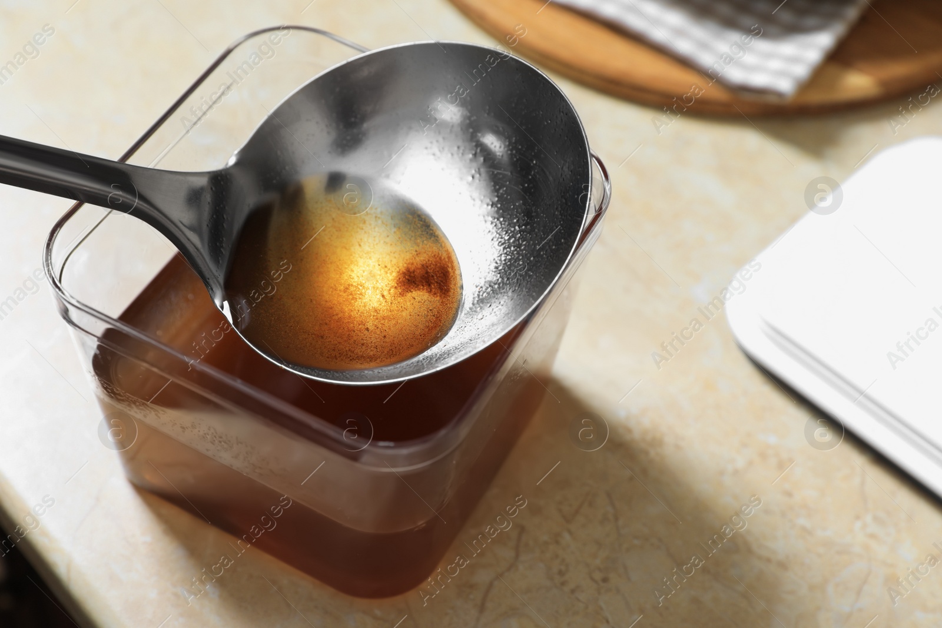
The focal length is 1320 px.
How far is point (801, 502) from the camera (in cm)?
38.7
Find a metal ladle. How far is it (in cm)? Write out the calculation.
Pixel: (395, 140)
Edges: (0, 178), (607, 188)
Span in the image = sqrt((607 - 0)^2 + (188 - 178)^2) = 607 px
True span: about 16.0 cm
Distance from the camera = focal length * true span / span in the image = 1320 * 16.0 / 607 = 34.8 cm
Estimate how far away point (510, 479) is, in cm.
38.2
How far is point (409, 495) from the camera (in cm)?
32.7
